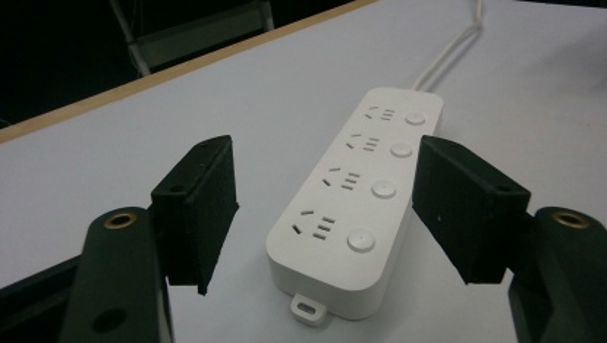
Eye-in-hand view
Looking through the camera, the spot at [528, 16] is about 0.488 m away.
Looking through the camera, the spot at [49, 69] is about 1.013 m away.
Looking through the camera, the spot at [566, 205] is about 0.209 m away.
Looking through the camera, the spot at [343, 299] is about 0.158 m away.
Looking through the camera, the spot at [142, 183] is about 0.282 m away.
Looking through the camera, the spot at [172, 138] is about 0.335 m away.
